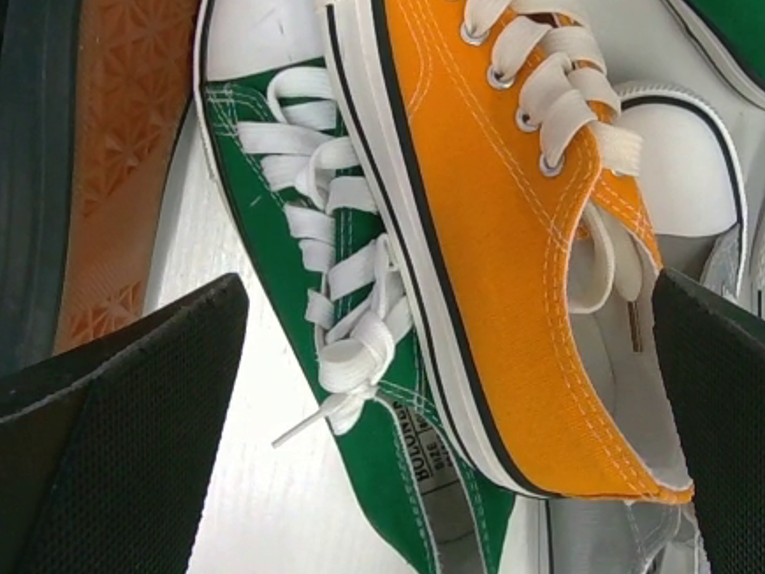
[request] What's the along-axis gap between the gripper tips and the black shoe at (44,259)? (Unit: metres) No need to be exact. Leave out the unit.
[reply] 0.04
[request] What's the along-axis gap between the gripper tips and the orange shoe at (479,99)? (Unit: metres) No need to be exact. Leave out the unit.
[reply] 0.08
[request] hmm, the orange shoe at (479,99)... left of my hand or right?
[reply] right
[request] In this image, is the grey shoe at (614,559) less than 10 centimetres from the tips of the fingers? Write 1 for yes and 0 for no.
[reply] 0
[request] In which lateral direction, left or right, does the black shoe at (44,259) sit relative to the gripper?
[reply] left
